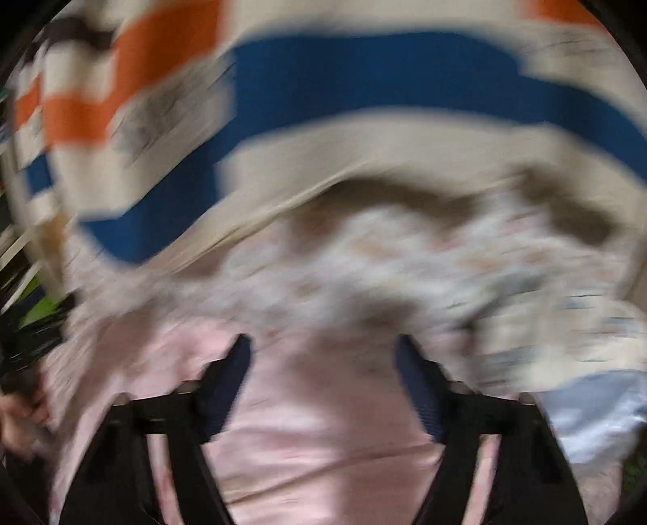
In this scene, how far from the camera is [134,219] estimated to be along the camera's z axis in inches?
5.88

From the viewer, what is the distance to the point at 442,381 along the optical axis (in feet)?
0.260

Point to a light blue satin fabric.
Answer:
[598,415]

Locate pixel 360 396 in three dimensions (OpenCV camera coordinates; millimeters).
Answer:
(37, 129, 230)

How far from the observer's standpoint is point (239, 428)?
0.200 m

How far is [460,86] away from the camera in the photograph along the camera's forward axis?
82mm

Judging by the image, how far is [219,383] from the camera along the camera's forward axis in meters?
0.085

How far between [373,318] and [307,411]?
12.3cm

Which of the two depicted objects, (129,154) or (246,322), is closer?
(129,154)

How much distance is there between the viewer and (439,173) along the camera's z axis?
0.115m

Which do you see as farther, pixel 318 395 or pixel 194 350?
pixel 194 350

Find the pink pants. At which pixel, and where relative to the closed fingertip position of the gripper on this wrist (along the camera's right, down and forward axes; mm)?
(323, 436), offset (-1, 120, 68)

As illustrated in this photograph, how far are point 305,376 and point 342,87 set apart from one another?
256mm

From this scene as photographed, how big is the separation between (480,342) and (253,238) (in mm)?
281

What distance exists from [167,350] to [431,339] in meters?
0.335

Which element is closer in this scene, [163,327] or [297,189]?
[297,189]

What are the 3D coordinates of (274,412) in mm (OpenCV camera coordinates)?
(-49, 142, 217)

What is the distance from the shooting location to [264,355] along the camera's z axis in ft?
0.893

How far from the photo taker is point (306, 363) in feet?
0.865
